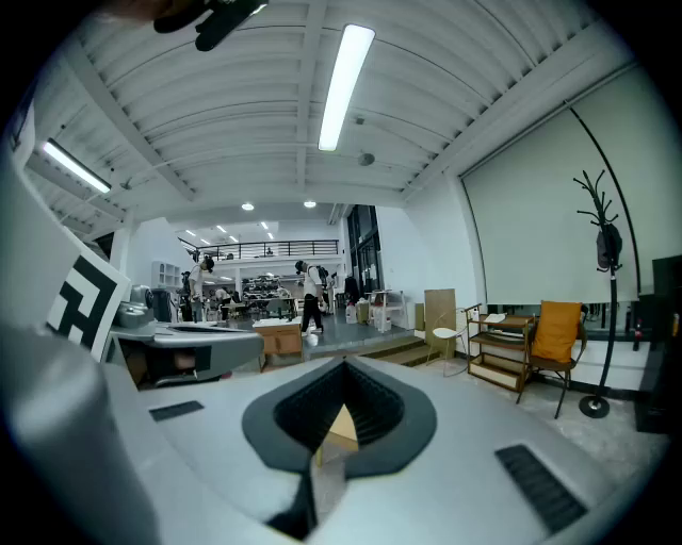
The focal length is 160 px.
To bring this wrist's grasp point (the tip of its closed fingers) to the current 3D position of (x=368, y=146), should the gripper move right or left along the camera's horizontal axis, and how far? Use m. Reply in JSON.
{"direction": "right", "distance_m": 0.317}

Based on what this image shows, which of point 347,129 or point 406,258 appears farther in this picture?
point 406,258

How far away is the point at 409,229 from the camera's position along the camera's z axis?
290.1cm

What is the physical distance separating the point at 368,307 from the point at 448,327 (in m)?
1.97

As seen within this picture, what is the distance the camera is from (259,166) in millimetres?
1791

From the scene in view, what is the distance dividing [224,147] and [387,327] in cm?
365.9

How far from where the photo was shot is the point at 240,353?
111mm

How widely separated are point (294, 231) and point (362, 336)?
4.22 m

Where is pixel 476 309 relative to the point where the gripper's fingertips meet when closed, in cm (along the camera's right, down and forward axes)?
(143.2, 30.5, 130.6)

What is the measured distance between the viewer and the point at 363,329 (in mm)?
3201

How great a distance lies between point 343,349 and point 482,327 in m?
1.97

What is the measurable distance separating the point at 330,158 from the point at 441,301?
2633 millimetres

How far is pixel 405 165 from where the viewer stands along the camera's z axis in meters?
2.12

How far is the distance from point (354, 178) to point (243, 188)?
1794 millimetres

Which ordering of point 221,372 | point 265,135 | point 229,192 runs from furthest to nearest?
1. point 229,192
2. point 265,135
3. point 221,372

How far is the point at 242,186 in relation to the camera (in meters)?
2.09

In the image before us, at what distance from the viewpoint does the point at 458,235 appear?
1864mm

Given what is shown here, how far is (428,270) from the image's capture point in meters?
2.49

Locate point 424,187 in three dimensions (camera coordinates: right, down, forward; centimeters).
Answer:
(137.5, -150.9, 236.5)

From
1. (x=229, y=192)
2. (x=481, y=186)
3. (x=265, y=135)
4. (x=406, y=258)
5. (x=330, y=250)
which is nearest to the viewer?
(x=265, y=135)

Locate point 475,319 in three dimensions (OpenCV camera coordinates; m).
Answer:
(1.401, 0.468, 1.391)

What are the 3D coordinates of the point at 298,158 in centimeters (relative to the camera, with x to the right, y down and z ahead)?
(-54.1, -141.3, 162.2)

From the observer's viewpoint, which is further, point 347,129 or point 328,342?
point 328,342

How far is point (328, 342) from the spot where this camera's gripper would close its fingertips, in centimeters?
271.1

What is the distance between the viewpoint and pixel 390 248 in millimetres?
3639

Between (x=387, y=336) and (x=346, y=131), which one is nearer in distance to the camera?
(x=346, y=131)

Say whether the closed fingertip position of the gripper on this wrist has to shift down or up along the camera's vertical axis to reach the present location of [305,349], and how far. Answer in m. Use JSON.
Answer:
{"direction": "down", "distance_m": 1.095}
